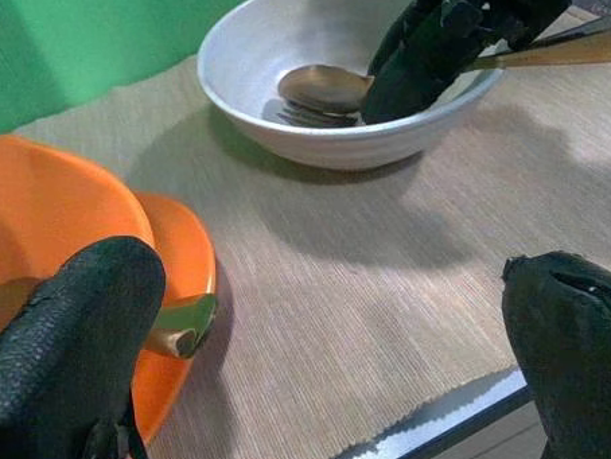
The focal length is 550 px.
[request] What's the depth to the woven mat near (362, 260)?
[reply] 24.6 centimeters
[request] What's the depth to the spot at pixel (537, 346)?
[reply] 8.9 centimeters
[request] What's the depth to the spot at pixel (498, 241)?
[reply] 24.1 centimeters
